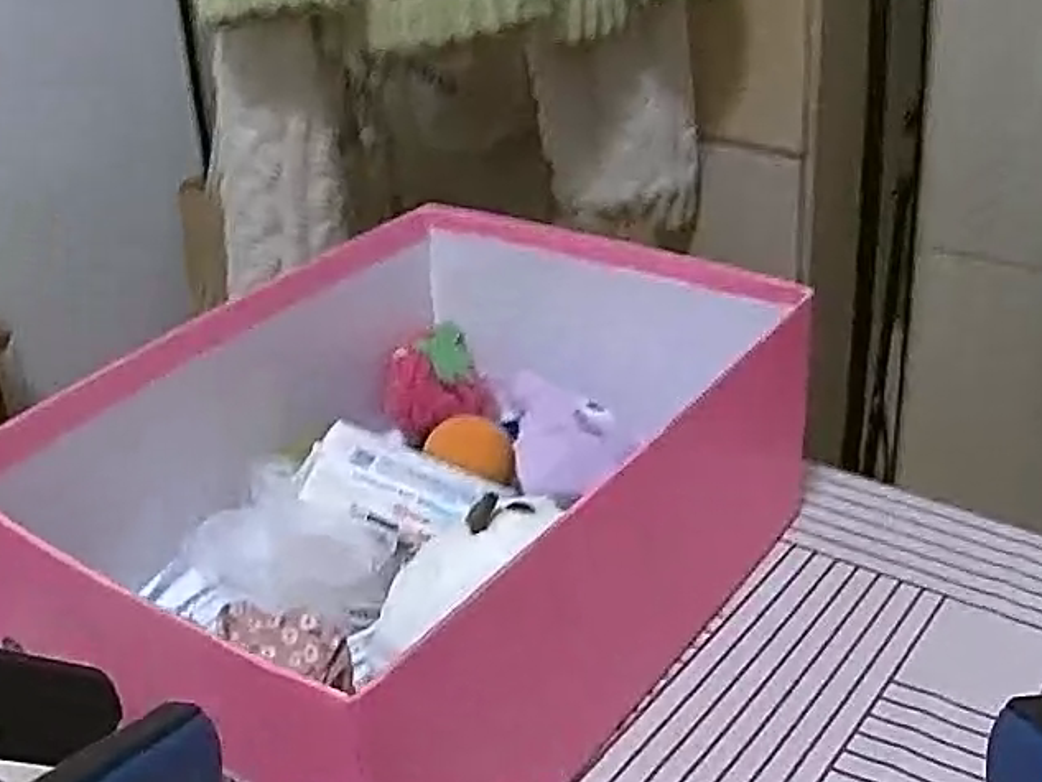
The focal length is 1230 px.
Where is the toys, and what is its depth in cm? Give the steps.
Position in the image: (451, 547)
Opposite edges: (372, 632), (530, 500)
Span in pixels = √((530 − 372)² + (632 − 500)²) = 206 px
Physical span ≈ 7.1 cm
Distance = focal length × physical span / span in pixels = 1230 × 7.1 / 206 = 42.4 cm
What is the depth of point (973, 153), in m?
1.147
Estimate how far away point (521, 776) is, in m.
0.377
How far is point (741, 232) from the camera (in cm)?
146.7
